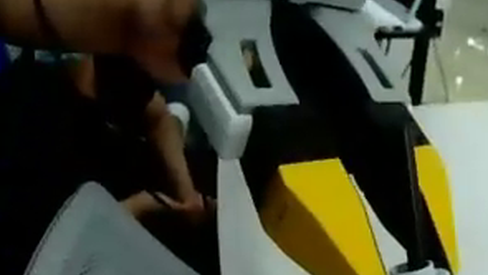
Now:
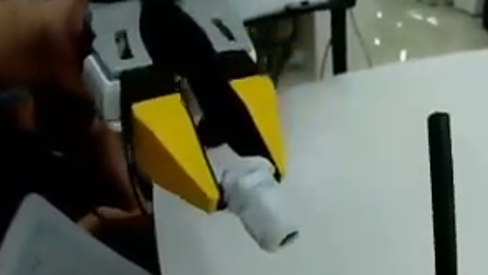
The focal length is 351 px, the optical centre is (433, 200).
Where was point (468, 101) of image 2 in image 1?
out of view
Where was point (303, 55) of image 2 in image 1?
hidden
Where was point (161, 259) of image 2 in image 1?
[222, 272]
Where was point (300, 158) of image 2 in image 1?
hidden
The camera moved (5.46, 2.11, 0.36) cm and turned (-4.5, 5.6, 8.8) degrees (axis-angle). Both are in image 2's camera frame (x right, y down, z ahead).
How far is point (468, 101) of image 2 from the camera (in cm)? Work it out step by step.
Same point in image 1: out of view, so can't triangulate
Estimated depth ≈ 56.6 cm
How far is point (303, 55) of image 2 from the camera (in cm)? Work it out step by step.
Same point in image 1: hidden, so can't triangulate
Estimated depth ≈ 201.3 cm
